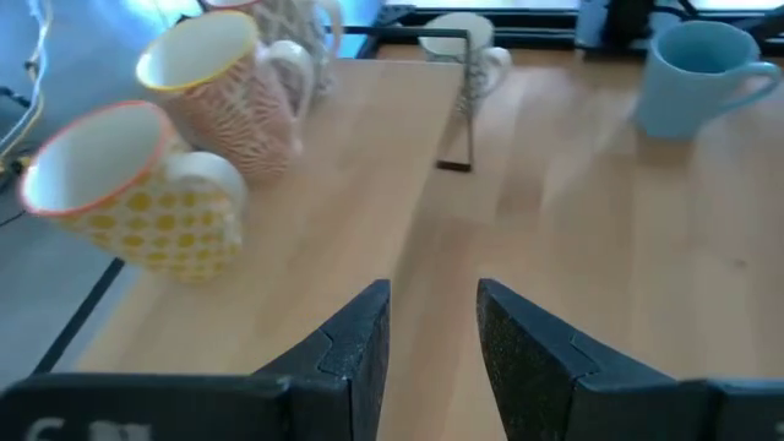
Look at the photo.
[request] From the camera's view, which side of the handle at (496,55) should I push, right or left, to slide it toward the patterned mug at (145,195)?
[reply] right
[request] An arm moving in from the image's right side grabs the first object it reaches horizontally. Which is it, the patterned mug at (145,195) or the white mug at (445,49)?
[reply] the white mug
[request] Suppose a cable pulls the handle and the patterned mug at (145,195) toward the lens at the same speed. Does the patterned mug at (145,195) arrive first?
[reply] yes
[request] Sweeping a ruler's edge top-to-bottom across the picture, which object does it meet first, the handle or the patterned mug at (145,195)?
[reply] the handle
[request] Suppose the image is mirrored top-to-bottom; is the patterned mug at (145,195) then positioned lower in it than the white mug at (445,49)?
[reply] no
